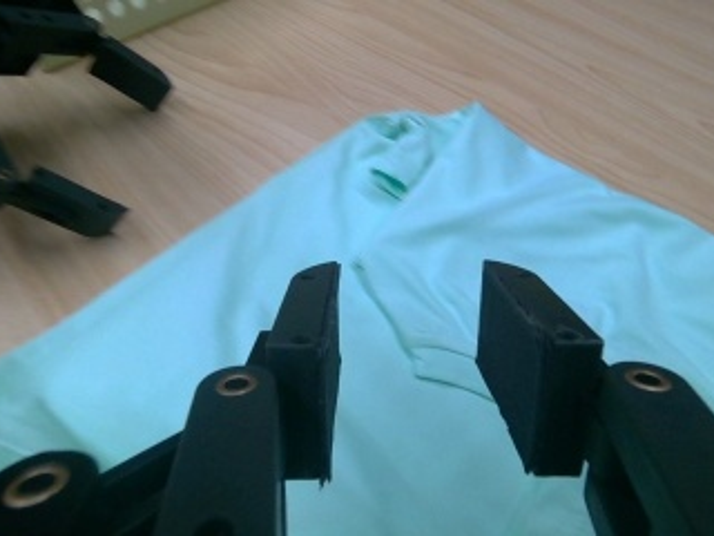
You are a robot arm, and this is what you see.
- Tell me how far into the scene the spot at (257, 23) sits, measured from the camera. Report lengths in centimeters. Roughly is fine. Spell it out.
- thirty-four centimetres
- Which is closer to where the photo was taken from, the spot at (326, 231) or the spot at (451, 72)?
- the spot at (326, 231)
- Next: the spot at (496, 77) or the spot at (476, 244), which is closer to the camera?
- the spot at (476, 244)
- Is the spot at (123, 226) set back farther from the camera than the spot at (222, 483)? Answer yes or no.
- yes
